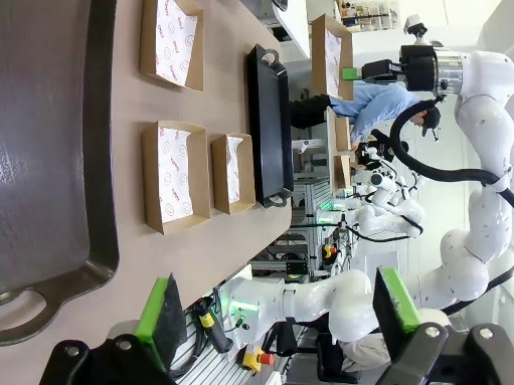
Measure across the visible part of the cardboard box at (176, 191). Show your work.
Actual size ~ 15.9 cm
Endpoints: (174, 121), (178, 232)
Apparent size = sqrt((178 - 174)**2 + (232 - 121)**2) = 111 px
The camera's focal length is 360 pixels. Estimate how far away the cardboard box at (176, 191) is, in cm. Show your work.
Distance = focal length * actual size / apparent size = 360 * 15.9 / 111 = 51.6 cm
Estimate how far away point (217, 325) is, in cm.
84.1
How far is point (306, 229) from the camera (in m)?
2.446
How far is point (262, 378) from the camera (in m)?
1.093
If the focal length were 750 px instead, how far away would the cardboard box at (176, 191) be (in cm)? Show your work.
Distance = focal length * actual size / apparent size = 750 * 15.9 / 111 = 107.4 cm
